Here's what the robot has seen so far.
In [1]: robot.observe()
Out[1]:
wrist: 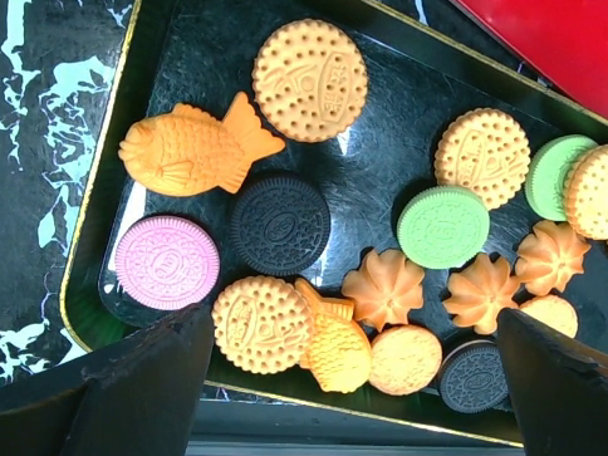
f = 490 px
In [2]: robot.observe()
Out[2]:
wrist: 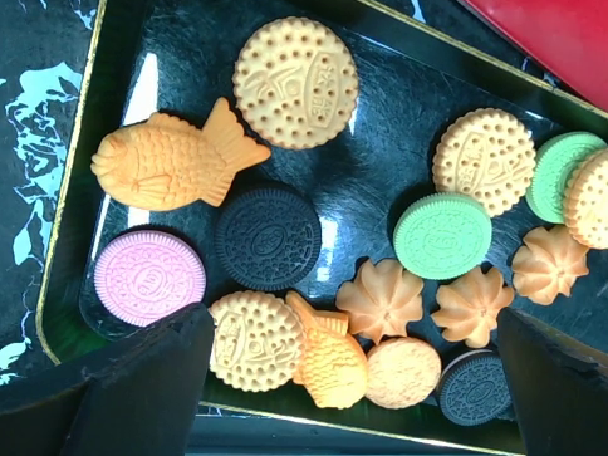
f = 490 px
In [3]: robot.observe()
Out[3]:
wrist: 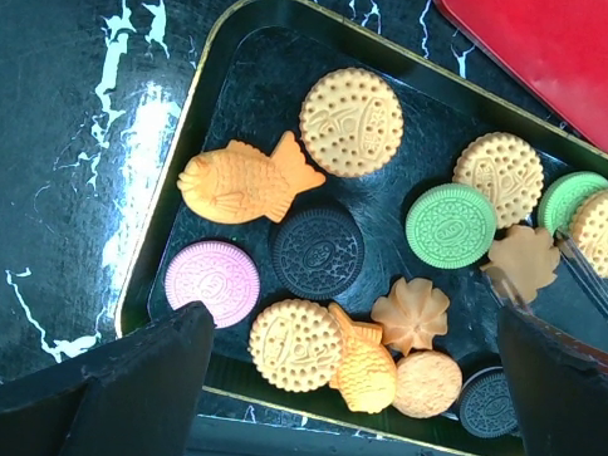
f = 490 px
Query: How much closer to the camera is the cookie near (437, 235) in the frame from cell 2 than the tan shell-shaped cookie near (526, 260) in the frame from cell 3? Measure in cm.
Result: 4 cm.
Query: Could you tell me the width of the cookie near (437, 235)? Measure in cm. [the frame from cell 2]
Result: 4 cm.
